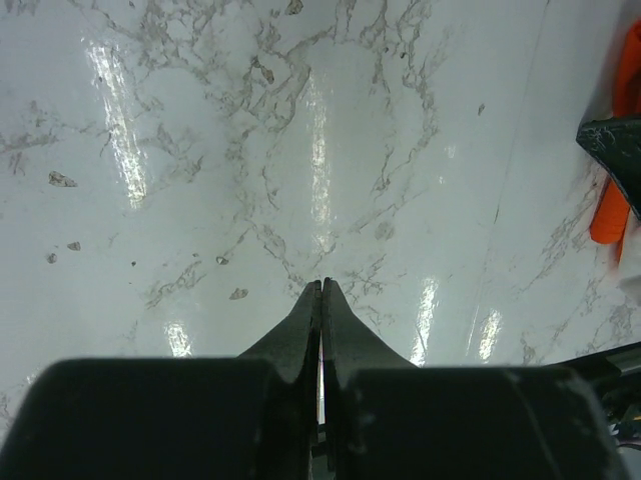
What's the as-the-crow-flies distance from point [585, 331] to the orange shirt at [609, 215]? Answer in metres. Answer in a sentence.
The distance separating point [585, 331] and the orange shirt at [609, 215] is roughly 0.136 metres.

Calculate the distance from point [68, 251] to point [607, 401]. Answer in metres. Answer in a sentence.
The straight-line distance between point [68, 251] and point [607, 401] is 0.507 metres.

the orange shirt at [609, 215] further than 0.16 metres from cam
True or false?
true

